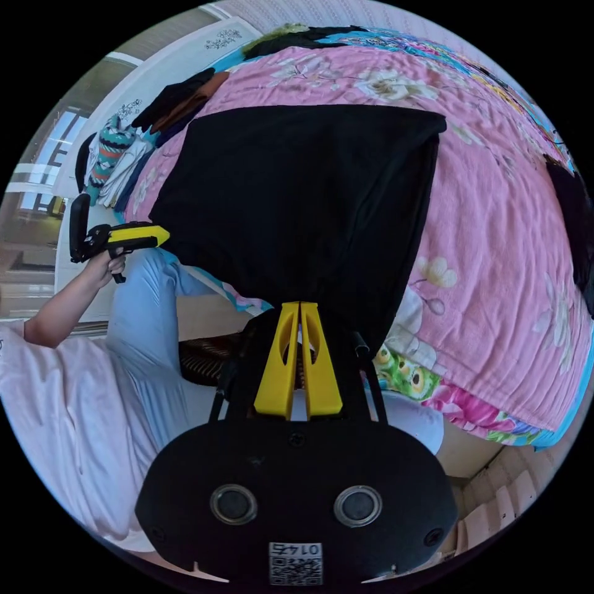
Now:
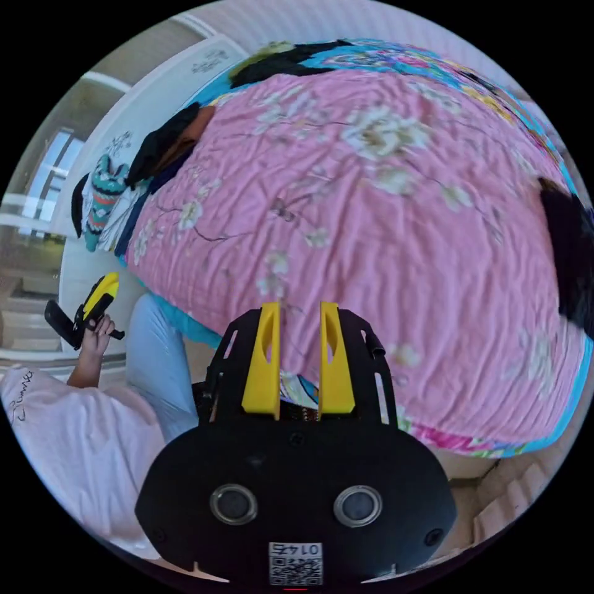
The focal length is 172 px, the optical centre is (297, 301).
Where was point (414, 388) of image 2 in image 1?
[451, 318]
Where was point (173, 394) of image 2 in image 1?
[155, 345]
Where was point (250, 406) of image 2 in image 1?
on the gripper
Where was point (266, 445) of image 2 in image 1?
on the gripper
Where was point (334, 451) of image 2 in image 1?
on the gripper
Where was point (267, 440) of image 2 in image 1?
on the gripper
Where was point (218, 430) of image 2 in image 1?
on the gripper
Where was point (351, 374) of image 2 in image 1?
on the gripper
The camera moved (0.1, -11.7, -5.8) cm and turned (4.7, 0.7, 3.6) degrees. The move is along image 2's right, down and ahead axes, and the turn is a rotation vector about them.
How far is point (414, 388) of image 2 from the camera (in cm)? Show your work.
Same point in image 1: (451, 318)
Lens distortion: too large to triangulate
Depth: about 22.4 cm
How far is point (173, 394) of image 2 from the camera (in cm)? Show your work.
Same point in image 1: (155, 345)
Lens distortion: too large to triangulate
Depth: about 41.8 cm
